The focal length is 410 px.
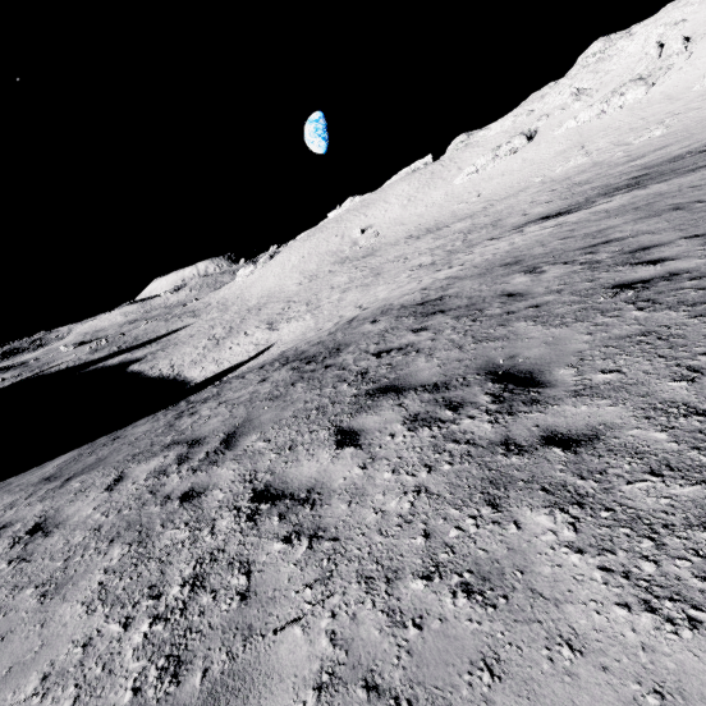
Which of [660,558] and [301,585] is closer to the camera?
[660,558]

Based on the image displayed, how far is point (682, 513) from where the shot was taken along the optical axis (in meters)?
2.18

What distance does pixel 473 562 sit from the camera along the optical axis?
2.43m

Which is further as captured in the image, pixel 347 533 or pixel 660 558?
pixel 347 533

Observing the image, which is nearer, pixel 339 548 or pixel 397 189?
pixel 339 548

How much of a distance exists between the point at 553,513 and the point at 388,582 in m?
1.11

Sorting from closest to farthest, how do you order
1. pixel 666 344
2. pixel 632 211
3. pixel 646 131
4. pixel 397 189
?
1. pixel 666 344
2. pixel 632 211
3. pixel 646 131
4. pixel 397 189

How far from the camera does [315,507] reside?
3.62 metres

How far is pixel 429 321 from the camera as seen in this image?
8.61 m

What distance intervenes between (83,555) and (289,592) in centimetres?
304

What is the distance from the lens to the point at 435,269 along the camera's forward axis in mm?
23553

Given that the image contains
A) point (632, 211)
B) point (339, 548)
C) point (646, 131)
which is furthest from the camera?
point (646, 131)

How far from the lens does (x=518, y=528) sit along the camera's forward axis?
253 centimetres

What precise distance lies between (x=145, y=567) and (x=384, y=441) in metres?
2.47

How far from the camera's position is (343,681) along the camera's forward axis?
2095mm

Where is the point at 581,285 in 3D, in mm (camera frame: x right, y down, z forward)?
(3916, -1158, 6824)

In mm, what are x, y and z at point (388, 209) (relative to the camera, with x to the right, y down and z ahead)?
(6393, -25876, 72523)

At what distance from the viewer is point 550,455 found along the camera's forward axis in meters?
3.03

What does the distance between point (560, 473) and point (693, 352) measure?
75.9 inches

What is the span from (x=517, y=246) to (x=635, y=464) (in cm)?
1460

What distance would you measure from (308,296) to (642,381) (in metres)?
49.1

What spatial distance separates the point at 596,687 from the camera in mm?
1647

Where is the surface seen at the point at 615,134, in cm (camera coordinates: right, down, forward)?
(2845, -2362, 4255)
